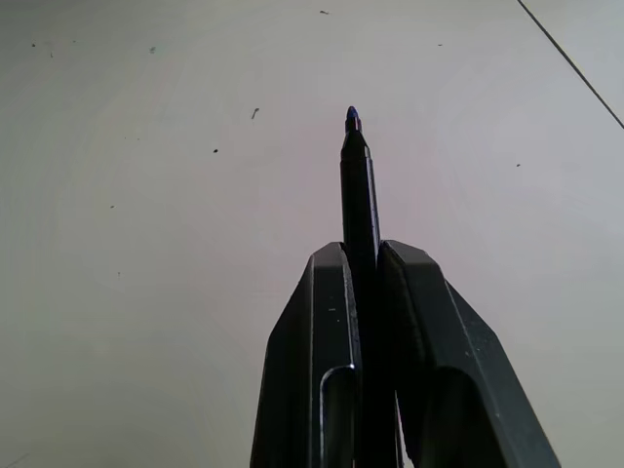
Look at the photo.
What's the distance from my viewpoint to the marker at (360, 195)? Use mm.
94 mm.
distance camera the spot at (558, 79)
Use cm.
23.0 cm.
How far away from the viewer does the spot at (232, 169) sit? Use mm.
180 mm.
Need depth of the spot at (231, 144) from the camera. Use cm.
18.5 cm.
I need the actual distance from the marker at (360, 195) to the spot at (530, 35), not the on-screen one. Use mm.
227 mm.
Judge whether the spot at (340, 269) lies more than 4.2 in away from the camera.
No.
